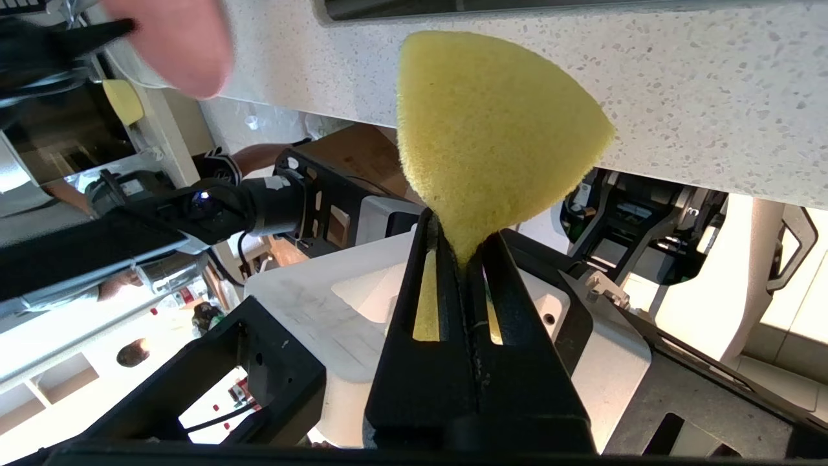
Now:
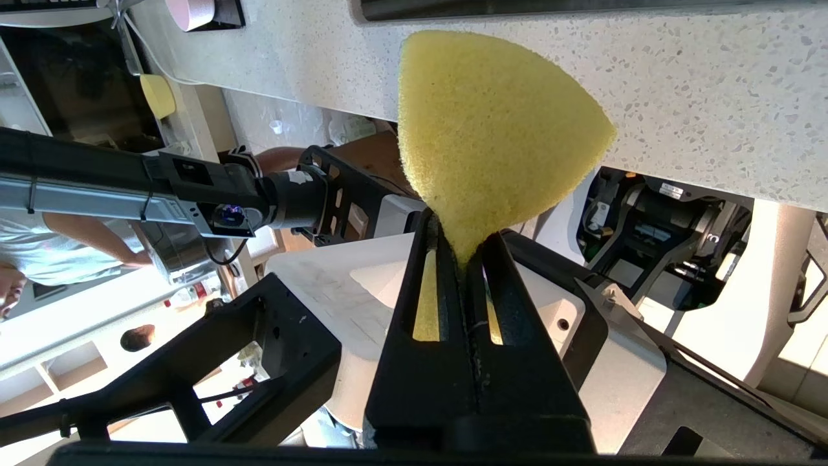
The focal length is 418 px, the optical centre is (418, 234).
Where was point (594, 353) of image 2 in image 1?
[581, 346]
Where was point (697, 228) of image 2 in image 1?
[677, 203]
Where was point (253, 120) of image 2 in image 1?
[228, 117]
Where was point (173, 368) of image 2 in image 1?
[156, 403]
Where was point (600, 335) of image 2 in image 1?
[586, 328]
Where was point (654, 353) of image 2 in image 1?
[639, 343]
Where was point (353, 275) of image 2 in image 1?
[335, 290]
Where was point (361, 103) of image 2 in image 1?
[332, 105]
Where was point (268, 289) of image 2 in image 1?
[248, 313]
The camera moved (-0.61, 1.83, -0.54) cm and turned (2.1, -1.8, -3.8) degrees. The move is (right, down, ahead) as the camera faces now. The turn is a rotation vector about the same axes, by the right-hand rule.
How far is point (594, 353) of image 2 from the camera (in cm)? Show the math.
Match in image 1: (581, 346)
Lens distortion: small
Corrected for the turn = (581, 346) rotated by (-2.1, 1.8, 3.8) degrees = (590, 375)
Disparity in y = 375 - 353 = 22 px
Pixels from centre = 375 - 234 = 141 px
Depth = (focal length · move down - pixels from centre · move ahead) / disparity = (418 · 1.83 - 141 · (-0.54)) / 22 = (764.94 - (-76.14)) / 22 = 841.08 / 22 = 38.2 cm
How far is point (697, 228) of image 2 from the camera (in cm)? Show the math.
Match in image 1: (677, 203)
Lens distortion: small
Corrected for the turn = (677, 203) rotated by (-2.1, 1.8, 3.8) degrees = (696, 236)
Disparity in y = 236 - 228 = 8 px, too small to triangulate
Estimated depth ≈ 90.7 cm
